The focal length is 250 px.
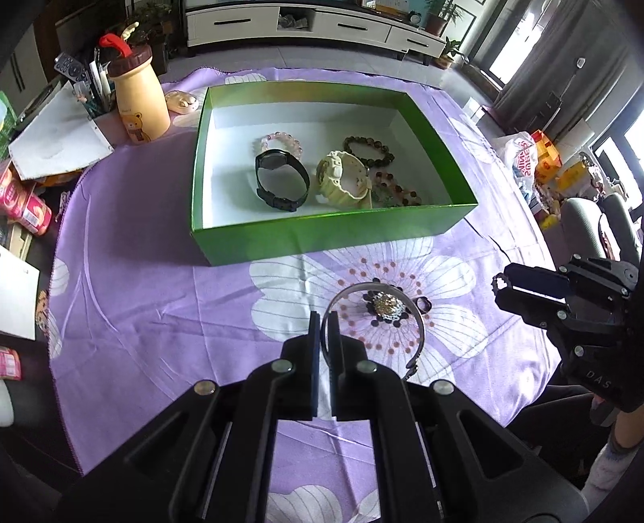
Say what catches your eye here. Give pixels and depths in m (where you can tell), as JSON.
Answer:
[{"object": "thin silver bangle", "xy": [419, 322]}, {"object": "green box", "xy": [322, 237], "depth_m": 0.220}, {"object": "yellow bear bottle", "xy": [139, 101], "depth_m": 0.206}, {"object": "cream watch", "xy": [346, 177]}, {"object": "black watch", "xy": [282, 181], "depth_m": 0.274}]

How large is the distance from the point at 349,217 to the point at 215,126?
0.797 feet

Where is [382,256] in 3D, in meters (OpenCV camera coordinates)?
(0.066, 0.002, 0.264)

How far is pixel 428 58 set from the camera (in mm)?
1578

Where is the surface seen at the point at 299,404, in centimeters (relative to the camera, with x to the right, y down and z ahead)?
(-0.7, 4.7, 6.7)

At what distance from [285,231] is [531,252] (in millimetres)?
430

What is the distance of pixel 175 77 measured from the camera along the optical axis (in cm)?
100.5

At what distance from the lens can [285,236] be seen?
20.0 cm

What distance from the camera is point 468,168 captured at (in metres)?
0.369

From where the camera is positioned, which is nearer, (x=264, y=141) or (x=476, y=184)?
(x=264, y=141)

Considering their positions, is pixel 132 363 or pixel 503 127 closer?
pixel 132 363

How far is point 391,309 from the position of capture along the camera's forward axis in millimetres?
242

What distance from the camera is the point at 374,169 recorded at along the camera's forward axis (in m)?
0.310

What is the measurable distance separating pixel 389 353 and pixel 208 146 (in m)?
0.300

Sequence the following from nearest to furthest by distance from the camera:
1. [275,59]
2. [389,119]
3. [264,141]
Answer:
1. [264,141]
2. [389,119]
3. [275,59]

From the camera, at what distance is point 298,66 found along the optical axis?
118.6 cm

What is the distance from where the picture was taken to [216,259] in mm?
209

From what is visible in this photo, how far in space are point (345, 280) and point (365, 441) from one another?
167 millimetres
